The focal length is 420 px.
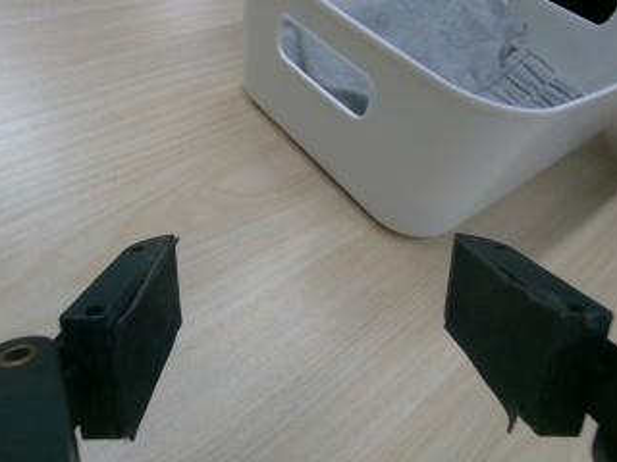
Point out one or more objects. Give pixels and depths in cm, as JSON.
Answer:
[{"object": "basket", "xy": [411, 135], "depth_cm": 18.8}]

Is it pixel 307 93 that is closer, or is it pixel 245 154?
pixel 307 93

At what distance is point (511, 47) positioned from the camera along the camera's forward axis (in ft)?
0.972

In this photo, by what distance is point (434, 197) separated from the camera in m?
0.205

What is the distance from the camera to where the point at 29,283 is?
0.590 ft

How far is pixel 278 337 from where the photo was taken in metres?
0.189

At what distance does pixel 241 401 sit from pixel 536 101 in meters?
0.254

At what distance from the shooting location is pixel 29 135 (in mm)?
234

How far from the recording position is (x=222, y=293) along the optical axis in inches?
7.74

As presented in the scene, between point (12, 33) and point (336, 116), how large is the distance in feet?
0.841

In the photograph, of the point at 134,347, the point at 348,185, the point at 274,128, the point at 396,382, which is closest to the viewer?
the point at 134,347

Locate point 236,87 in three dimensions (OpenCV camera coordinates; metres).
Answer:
(-0.053, -0.104, 0.300)

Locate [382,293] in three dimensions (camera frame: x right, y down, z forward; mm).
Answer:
(37, 32, 215)

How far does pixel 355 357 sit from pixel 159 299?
0.419ft

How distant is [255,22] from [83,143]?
0.123 meters

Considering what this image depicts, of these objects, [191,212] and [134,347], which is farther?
[191,212]

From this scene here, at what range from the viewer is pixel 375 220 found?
245mm

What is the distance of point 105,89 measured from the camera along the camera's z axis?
10.71 inches
